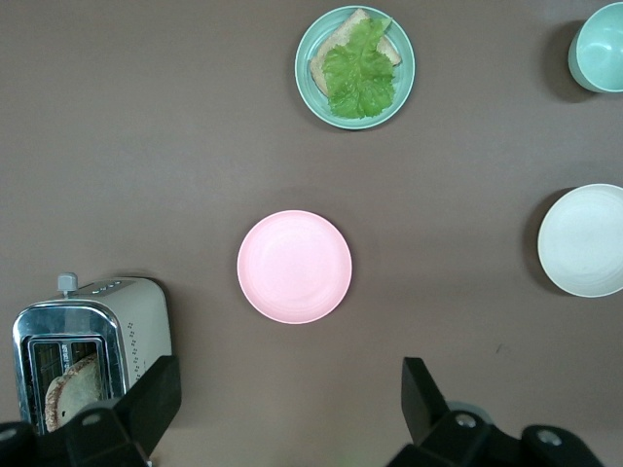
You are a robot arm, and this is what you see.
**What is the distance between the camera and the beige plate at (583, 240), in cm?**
I'd say 65.4 centimeters.

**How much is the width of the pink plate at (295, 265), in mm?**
Around 199 millimeters, I'd say.

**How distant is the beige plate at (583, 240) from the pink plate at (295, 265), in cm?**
~50.6 centimeters

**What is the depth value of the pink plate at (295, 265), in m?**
It's about 0.665 meters away.

